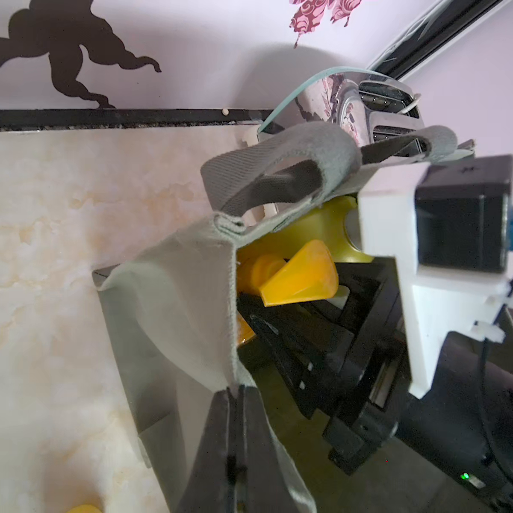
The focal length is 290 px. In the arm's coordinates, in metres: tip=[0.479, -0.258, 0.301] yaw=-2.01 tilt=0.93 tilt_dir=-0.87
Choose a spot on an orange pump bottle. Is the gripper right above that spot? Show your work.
Orange pump bottle: pixel (297, 277)
Spot straight below the gripper: (112, 372)
Gap right in the image ~ 0.059 m
Gap up in the image ~ 0.055 m
Image right, in the arm's axes = (cos(yaw), sin(yaw)) = (cos(-2.01), sin(-2.01)) = (-0.425, -0.905)
Image up, in the arm's axes = (-sin(yaw), cos(yaw)) = (0.905, -0.425)
Move = gap right * image right + gap up * image up = 0.059 * (-0.425, -0.905) + 0.055 * (0.905, -0.425) = (0.025, -0.077) m
New position = tip + move = (0.479, -0.258) + (0.025, -0.077) = (0.504, -0.335) m
Length of the move = sqrt(0.025**2 + (-0.077)**2) = 0.081 m
Lined up (within 0.02 m)? 0.081 >= 0.02, so no
